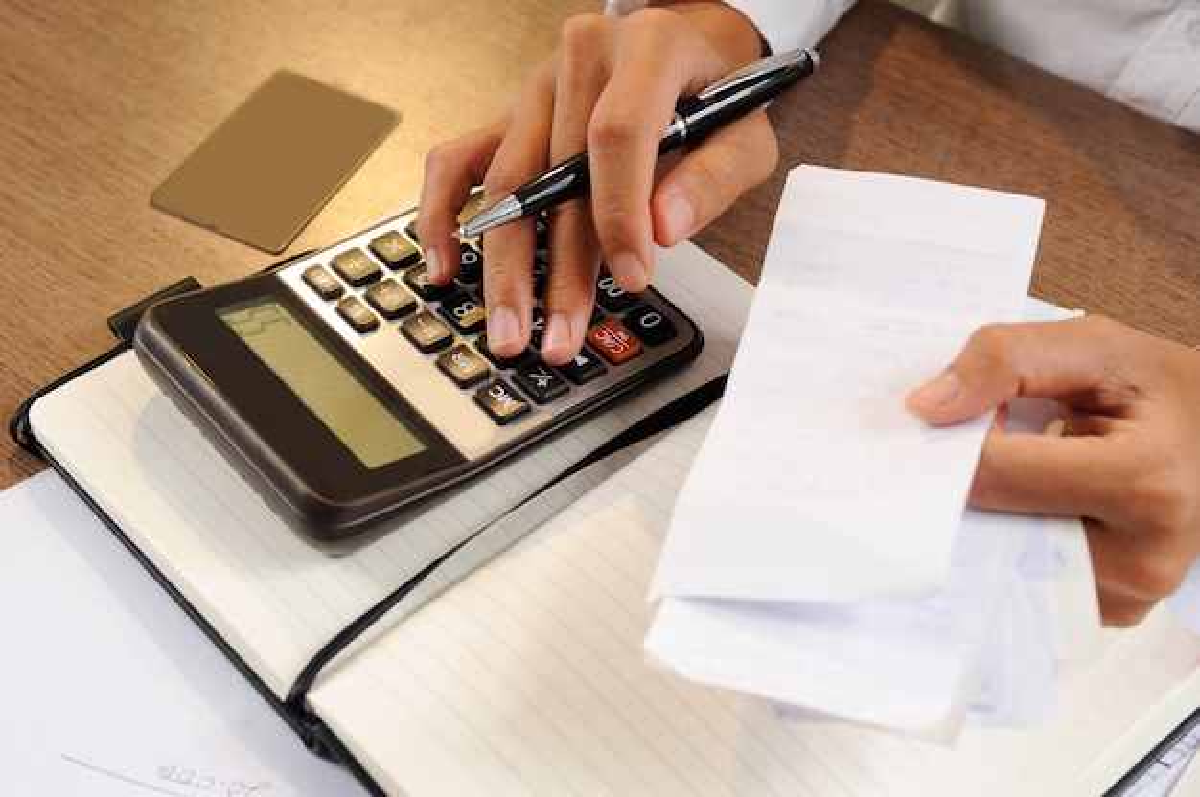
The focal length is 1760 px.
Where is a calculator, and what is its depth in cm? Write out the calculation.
Location: (384, 376)
Opposite edges: (161, 387), (698, 349)
Span in pixels = √((698 − 161)² + (387 − 349)²) = 538 px
Actual span ≈ 16.8 cm
Distance = focal length × actual span / span in pixels = 1760 × 16.8 / 538 = 55.0 cm
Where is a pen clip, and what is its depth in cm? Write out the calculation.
Location: (760, 71)
Opposite edges: (696, 94), (815, 52)
Span in pixels = √((815 − 696)² + (94 − 52)²) = 126 px
Actual span ≈ 4.4 cm
Distance = focal length × actual span / span in pixels = 1760 × 4.4 / 126 = 61.5 cm
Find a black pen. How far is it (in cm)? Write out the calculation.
Location: (681, 131)
Opposite edges: (459, 234), (815, 54)
Span in pixels = √((815 − 459)² + (234 − 54)²) = 399 px
Actual span ≈ 13.6 cm
Distance = focal length × actual span / span in pixels = 1760 × 13.6 / 399 = 60.0 cm
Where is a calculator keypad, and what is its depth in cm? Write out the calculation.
Location: (462, 320)
Opposite edges: (301, 271), (666, 343)
Span in pixels = √((666 − 301)² + (343 − 271)²) = 372 px
Actual span ≈ 12.1 cm
Distance = focal length × actual span / span in pixels = 1760 × 12.1 / 372 = 57.2 cm
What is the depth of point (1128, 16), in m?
0.72
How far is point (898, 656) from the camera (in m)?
0.44
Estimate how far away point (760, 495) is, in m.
0.47
